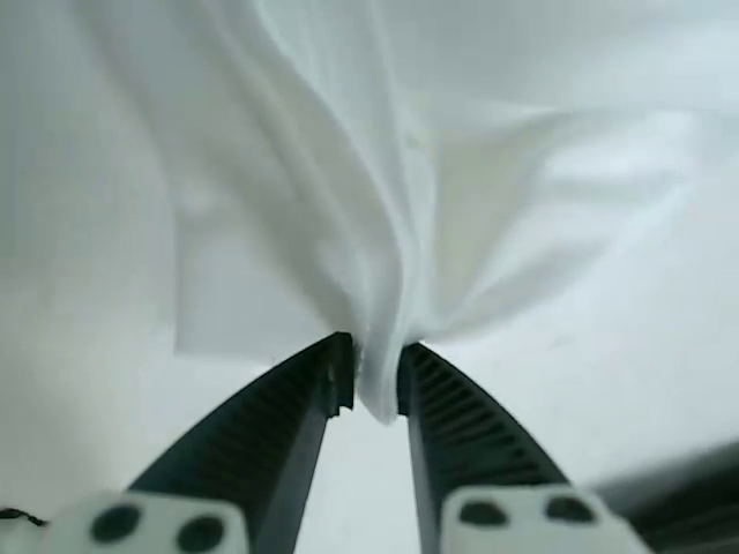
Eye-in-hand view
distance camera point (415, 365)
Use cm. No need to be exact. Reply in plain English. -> From the lens, point (415, 365) is about 12 cm away.
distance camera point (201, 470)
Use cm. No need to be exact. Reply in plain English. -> From the lens, point (201, 470) is about 9 cm away.
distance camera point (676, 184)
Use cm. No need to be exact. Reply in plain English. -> From the lens, point (676, 184) is about 12 cm away.
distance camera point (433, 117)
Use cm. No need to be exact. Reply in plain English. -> From the lens, point (433, 117) is about 12 cm away.
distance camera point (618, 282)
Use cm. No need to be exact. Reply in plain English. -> From the lens, point (618, 282) is about 13 cm away.
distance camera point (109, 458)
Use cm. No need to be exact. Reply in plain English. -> From the lens, point (109, 458) is about 17 cm away.
